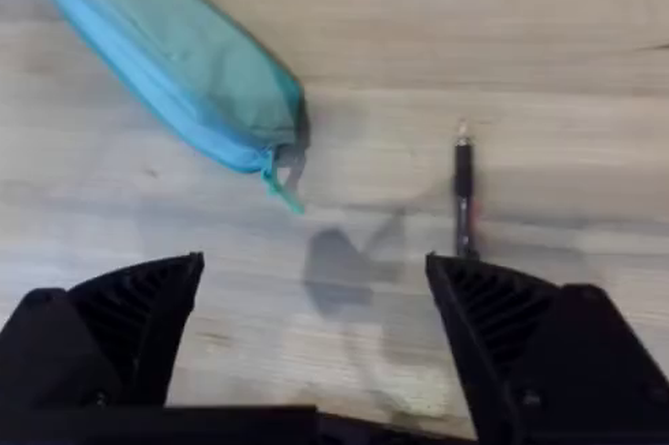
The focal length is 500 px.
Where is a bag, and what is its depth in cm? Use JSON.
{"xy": [220, 92], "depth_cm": 29.9}
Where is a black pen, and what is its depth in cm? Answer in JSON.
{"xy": [463, 179], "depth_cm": 33.7}
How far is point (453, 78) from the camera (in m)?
0.34
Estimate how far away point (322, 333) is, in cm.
37.2
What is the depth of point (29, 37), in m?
0.42
